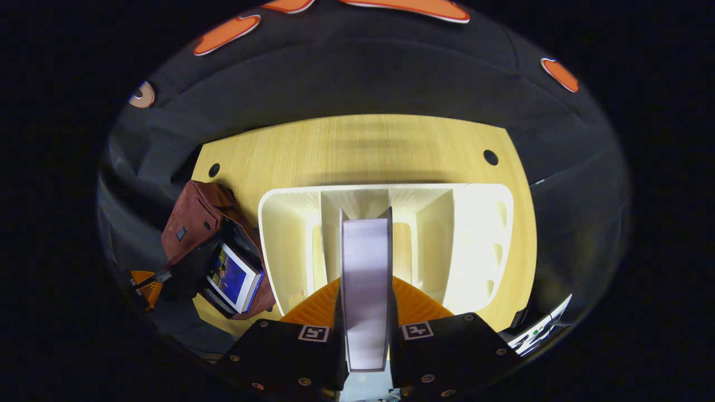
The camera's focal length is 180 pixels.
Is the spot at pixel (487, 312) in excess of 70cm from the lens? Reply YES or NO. NO.
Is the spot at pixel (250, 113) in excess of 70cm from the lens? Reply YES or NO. NO.
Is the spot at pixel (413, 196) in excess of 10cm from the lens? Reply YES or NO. YES.
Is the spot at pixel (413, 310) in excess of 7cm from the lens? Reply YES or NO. YES.
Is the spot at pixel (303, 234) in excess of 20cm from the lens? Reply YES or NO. YES.
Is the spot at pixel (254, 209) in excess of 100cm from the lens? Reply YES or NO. NO.
